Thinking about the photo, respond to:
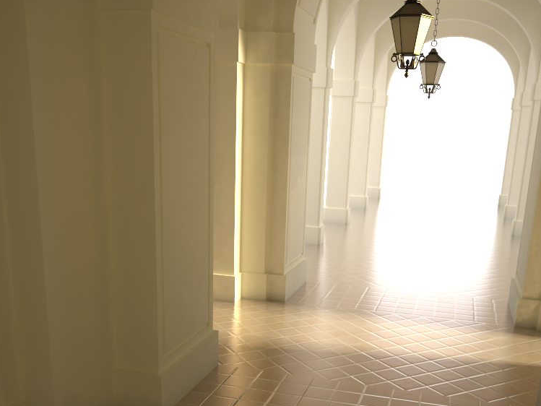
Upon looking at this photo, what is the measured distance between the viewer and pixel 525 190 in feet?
57.2

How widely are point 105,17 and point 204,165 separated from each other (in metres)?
1.73

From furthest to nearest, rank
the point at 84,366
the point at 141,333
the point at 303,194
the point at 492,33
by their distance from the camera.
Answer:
the point at 492,33 > the point at 303,194 > the point at 141,333 > the point at 84,366

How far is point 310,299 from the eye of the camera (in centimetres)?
1027

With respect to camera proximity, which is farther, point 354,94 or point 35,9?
point 354,94

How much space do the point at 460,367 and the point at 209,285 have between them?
3.17m

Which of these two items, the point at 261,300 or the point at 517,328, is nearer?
the point at 517,328

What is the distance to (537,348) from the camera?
8150 mm

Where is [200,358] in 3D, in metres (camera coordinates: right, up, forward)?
(-0.76, -1.67, 6.68)

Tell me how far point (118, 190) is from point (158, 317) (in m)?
1.20

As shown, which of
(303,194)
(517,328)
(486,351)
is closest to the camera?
(486,351)

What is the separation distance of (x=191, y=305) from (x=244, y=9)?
501 cm

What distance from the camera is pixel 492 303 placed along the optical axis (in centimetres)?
1035

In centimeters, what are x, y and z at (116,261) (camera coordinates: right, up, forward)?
(-141, -53, 580)

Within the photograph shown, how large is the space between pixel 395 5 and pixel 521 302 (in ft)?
36.5

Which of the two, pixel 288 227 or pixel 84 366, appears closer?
pixel 84 366

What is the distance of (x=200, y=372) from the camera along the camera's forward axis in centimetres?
670

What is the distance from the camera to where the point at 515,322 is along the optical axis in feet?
29.9

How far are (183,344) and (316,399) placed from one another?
4.88 feet

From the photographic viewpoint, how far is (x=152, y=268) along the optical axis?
18.7 feet

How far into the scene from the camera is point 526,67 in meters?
20.8

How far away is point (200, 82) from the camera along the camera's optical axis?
649 cm

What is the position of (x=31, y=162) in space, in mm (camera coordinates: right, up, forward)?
(-1751, 284, 4771)
